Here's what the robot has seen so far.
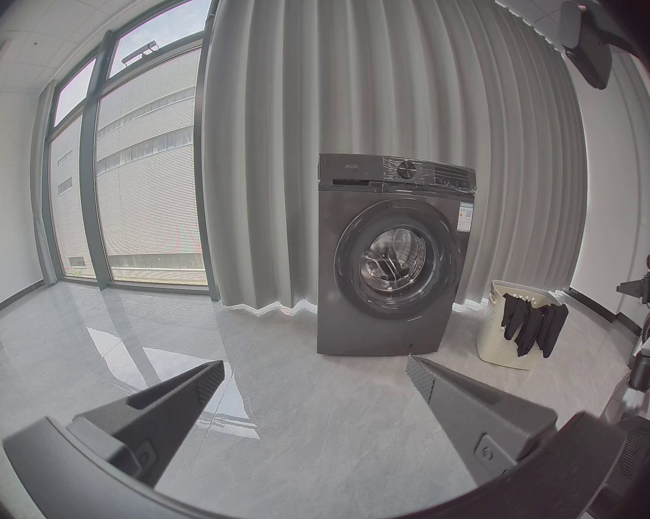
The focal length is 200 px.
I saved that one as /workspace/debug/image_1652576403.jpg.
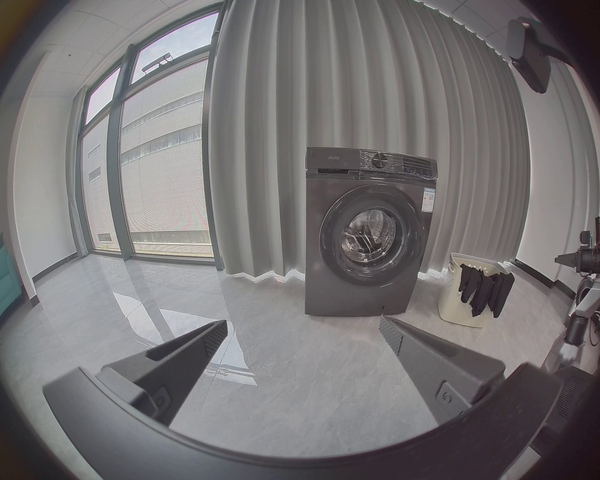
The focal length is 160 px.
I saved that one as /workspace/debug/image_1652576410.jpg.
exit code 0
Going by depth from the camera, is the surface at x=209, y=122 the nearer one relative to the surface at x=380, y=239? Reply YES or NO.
NO
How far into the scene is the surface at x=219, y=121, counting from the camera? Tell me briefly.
Estimated at 0.879 m.
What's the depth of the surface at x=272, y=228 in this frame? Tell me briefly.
The camera is 1.133 m from the surface at x=272, y=228.
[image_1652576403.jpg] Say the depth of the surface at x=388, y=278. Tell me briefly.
I'd say 0.808 m.
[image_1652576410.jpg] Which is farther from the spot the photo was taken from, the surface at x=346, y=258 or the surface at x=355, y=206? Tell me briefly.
The surface at x=346, y=258 sits farther back.
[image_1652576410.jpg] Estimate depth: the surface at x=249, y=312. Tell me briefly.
0.885 m, roughly.
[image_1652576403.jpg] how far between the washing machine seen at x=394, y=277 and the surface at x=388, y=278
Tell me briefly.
Around 0.027 m, point to point.
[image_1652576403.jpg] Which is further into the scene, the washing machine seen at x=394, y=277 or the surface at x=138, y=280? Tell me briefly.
The surface at x=138, y=280, it's more distant.
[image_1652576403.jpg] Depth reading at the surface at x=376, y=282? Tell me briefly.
Maybe 0.815 m.
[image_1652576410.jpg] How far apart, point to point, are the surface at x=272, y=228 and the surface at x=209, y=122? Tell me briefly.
Straight line: 0.889 m.
